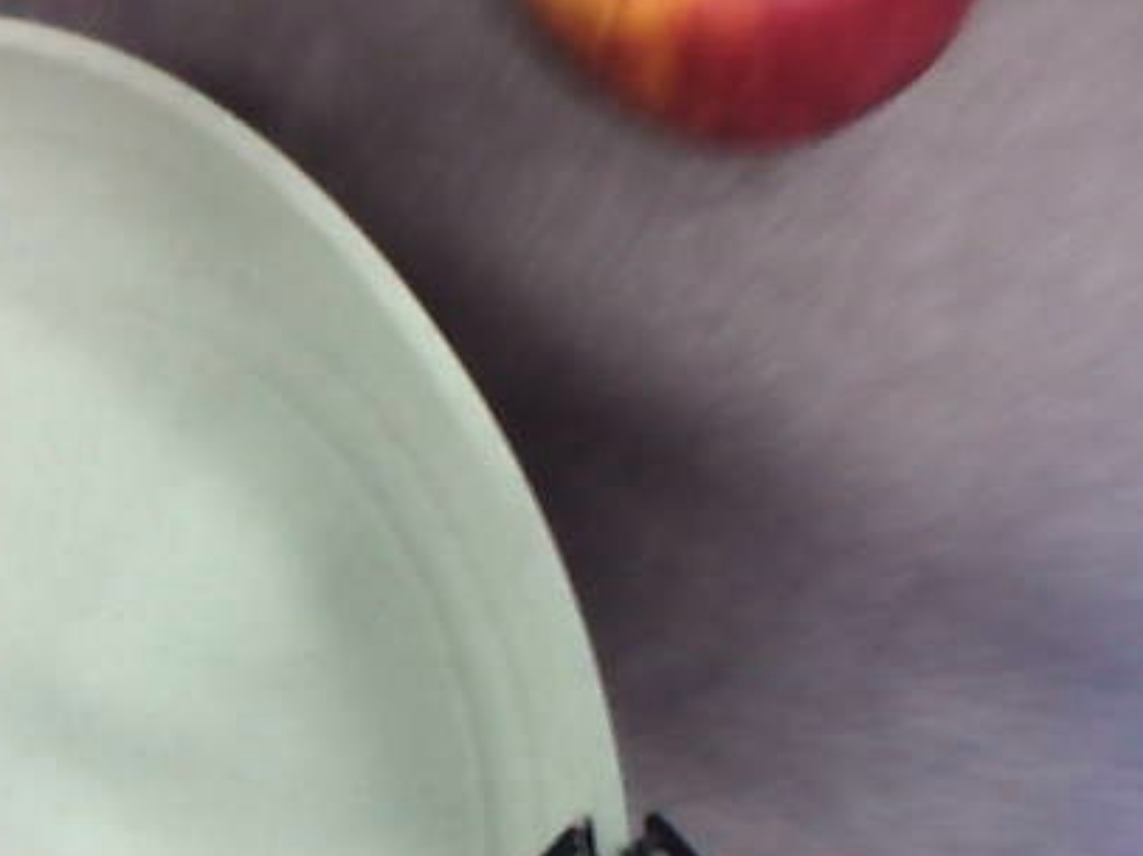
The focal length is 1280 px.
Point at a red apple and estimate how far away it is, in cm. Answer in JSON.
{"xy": [750, 12], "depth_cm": 16.7}
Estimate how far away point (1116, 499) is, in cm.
20.0
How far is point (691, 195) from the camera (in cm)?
21.7
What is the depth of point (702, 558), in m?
0.21
